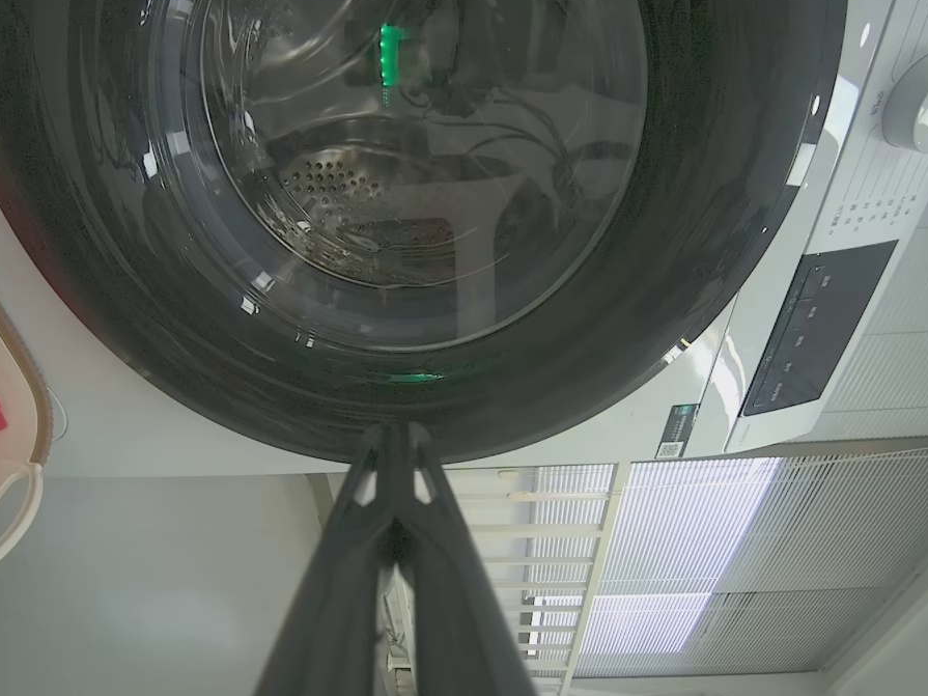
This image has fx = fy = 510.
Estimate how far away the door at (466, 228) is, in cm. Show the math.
Real size ~ 48.6 cm
Opposite edges: (12, 228), (776, 228)
Size in pixels = 776 - 12 = 764 px
Distance from the camera = focal length * real size / size in pixels = 510 * 48.6 / 764 = 32.4 cm
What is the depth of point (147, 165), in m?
0.33
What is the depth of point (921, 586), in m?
1.94
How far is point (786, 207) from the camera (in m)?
0.29
